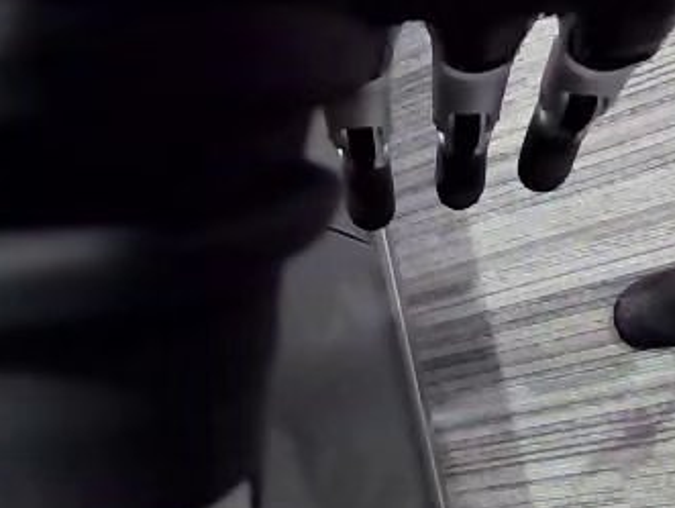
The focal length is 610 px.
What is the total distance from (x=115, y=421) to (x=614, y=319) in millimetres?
620

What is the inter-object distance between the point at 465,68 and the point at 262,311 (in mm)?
76

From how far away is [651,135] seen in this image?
0.61m

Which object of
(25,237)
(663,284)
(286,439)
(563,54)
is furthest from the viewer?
(663,284)

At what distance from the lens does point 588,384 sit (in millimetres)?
606

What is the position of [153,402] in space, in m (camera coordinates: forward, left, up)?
(0.062, 0.018, -0.015)

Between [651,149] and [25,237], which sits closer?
[25,237]

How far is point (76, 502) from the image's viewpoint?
0.06 meters

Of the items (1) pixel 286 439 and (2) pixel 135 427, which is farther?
(1) pixel 286 439

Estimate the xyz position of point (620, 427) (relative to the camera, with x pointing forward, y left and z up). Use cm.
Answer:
(58.7, -28.5, -17.4)

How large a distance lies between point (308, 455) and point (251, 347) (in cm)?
24.8

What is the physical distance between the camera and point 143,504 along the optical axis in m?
0.06

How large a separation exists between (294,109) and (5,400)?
3.8 centimetres

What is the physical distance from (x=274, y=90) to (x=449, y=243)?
639 mm

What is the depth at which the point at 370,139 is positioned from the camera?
0.14 metres

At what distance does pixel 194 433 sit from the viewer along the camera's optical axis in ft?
0.21

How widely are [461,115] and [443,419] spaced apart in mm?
564

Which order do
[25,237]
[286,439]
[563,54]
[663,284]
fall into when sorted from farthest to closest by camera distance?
[663,284]
[286,439]
[563,54]
[25,237]

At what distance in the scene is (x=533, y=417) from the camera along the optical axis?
624mm

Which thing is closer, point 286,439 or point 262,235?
point 262,235

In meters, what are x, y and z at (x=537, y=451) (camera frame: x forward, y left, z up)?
(0.617, -0.210, -0.207)

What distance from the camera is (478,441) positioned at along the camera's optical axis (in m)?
0.64

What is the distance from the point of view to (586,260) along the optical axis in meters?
0.62
